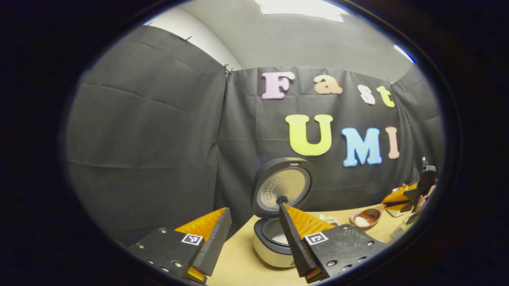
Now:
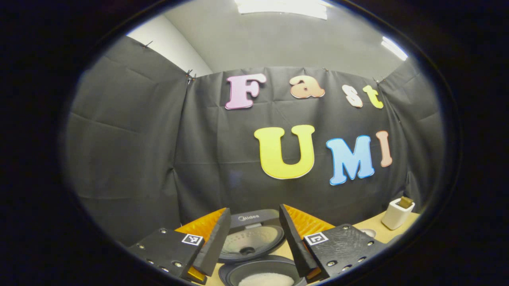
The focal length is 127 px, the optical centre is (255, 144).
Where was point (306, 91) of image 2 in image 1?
[327, 88]
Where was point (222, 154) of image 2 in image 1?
[259, 133]
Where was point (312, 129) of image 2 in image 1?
[331, 118]
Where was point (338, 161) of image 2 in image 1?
[351, 146]
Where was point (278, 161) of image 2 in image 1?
[303, 141]
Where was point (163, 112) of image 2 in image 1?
[209, 98]
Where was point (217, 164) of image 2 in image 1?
[255, 141]
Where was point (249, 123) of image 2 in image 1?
[281, 110]
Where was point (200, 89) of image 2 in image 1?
[238, 81]
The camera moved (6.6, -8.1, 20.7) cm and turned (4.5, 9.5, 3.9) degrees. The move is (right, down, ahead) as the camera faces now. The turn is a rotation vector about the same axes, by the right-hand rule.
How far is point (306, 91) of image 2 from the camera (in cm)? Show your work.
Same point in image 1: (327, 88)
Lens distortion: too large to triangulate
Estimated depth ≈ 78.0 cm
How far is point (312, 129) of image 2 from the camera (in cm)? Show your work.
Same point in image 1: (331, 118)
Lens distortion: too large to triangulate
Estimated depth ≈ 68.6 cm
